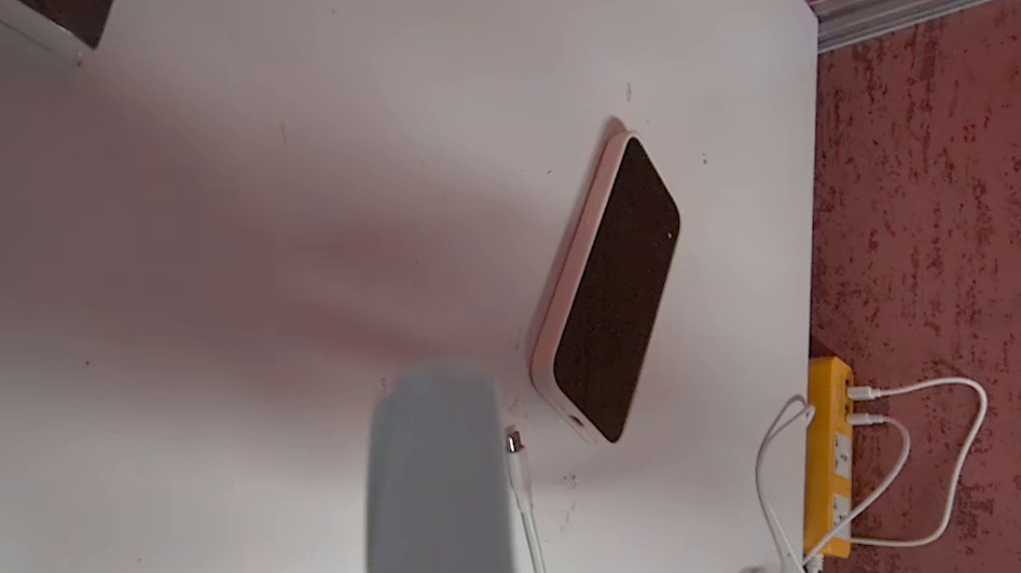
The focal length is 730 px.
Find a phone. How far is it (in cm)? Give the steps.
Pixel: (602, 301)
Edges: (569, 421), (646, 152)
Size in pixels = √((646 − 569)² + (421 − 152)²) = 280 px
Actual size ≈ 15.0 cm
Distance = focal length × actual size / size in pixels = 730 × 15.0 / 280 = 39.1 cm
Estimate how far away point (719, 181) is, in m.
0.49
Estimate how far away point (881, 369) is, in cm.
64.1
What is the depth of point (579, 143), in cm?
37.3
